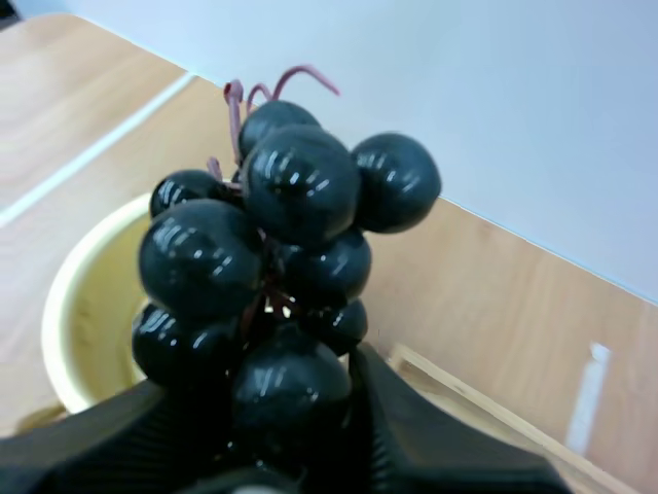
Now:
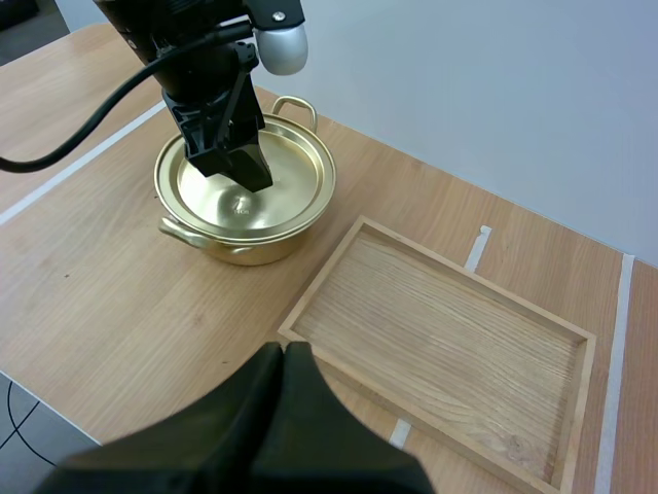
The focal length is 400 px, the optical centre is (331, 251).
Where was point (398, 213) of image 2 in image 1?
[458, 322]
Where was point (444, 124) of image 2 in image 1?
[539, 179]
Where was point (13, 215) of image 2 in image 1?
out of view
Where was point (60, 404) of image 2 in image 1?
out of view
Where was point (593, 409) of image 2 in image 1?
out of view
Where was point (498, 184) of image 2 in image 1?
[618, 271]
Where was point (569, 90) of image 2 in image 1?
out of view
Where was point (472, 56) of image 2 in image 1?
[617, 76]
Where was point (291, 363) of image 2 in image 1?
on the gripper
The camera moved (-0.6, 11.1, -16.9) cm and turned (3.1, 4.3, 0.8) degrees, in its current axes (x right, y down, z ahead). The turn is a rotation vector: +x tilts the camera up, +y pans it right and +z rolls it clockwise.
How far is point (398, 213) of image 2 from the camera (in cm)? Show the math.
Same point in image 1: (458, 322)
Lens distortion: small
Without the rotation = (458, 322) rotated by (-3.1, -4.3, -0.8) degrees = (428, 341)
Parallax in y = 341 - 213 = 128 px
Pixels from centre = 341 - 251 = 90 px
Depth = (focal length * move down - pixels from centre * move ahead) / parallax = (400 * 11.1 - 90 * (-16.9)) / 128 = (4440 - (-1521)) / 128 = 5961 / 128 = 46.6 cm
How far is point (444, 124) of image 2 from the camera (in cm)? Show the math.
Same point in image 1: (539, 179)
Lens distortion: small
Without the rotation = (539, 179) rotated by (-3.1, -4.3, -0.8) degrees = (500, 201)
Parallax in y = 201 - 124 = 77 px
Pixels from centre = 201 - 251 = -50 px
Depth = (focal length * move down - pixels from centre * move ahead) / parallax = (400 * 11.1 - (-50) * (-16.9)) / 77 = (4440 - 845) / 77 = 3595 / 77 = 46.7 cm
